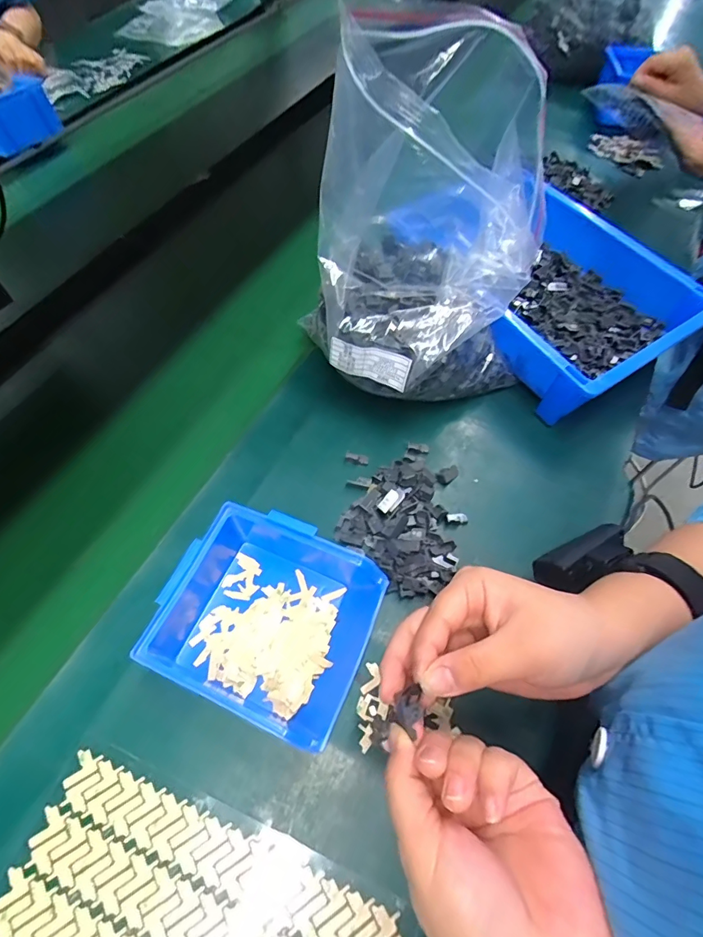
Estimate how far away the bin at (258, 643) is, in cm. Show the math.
Edges: (172, 573), (358, 671)
Real size ~ 15.3 cm
Apparent size = sqrt((358 - 172)**2 + (671 - 573)**2) = 210 px
Focal length ~ 450 px
Distance = focal length * real size / apparent size = 450 * 15.3 / 210 = 32.8 cm
